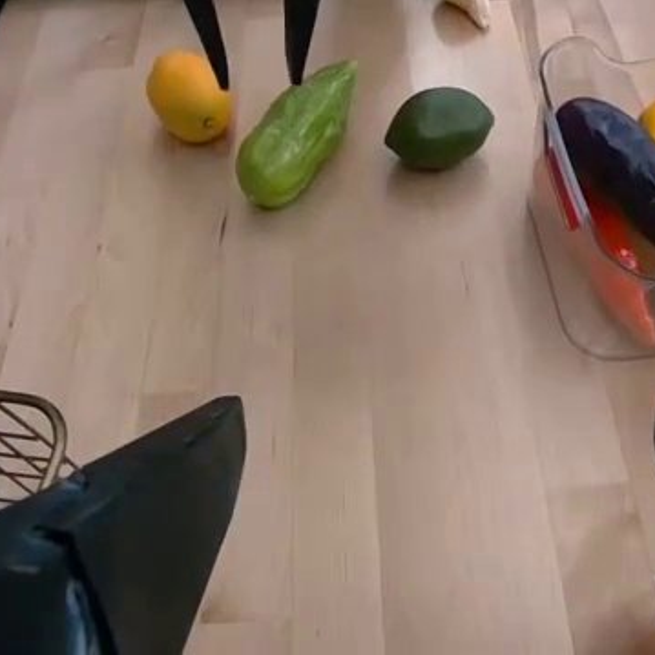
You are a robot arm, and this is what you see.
Comparing the eggplant with the dark green fruit at (438,124), which one lies closer to the fingertips of the gripper?
Answer:
the eggplant
Based on the photo, which is closer to the gripper's fingertips: the light green gourd or the orange-yellow fruit at (192,93)?
Answer:
the light green gourd
